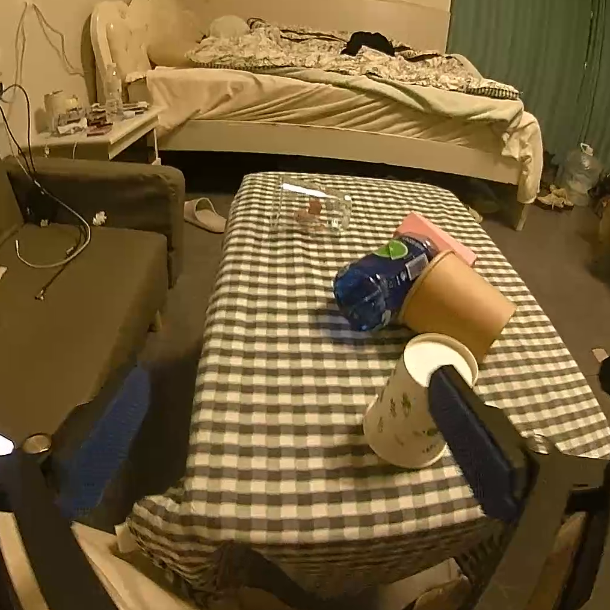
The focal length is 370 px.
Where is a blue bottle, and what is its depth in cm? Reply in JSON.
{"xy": [372, 286], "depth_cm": 31.9}
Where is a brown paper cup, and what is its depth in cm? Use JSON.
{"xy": [449, 299], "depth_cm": 29.7}
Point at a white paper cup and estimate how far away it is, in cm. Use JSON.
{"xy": [402, 432], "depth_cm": 22.1}
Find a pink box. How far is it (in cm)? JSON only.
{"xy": [412, 224], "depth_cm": 41.3}
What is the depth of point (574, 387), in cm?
28.5
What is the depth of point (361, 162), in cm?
175.3
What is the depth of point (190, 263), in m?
1.279
